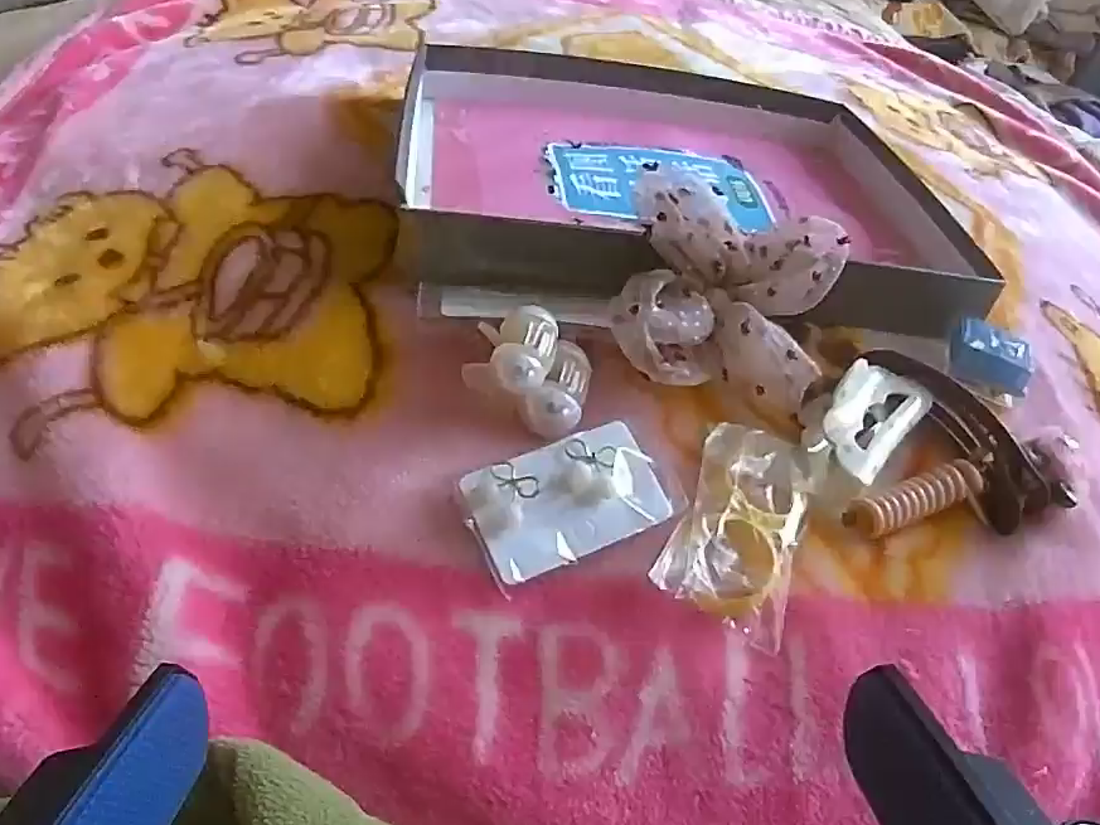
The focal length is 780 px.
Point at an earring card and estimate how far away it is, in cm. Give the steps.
Pixel: (566, 500)
Opposite edges: (541, 448), (587, 556)
Size in the image = sqrt((587 - 541)^2 + (556 - 448)^2) = 117 px
True size: about 4.0 cm
Depth = focal length * true size / size in the image = 780 * 4.0 / 117 = 26.7 cm
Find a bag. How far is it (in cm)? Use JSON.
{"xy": [736, 538], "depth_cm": 25.8}
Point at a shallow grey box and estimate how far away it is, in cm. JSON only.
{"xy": [567, 250], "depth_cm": 30.8}
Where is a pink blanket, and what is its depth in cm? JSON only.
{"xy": [295, 595], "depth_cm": 23.3}
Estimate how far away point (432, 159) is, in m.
0.403
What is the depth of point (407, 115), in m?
0.370
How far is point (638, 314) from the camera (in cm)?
27.5
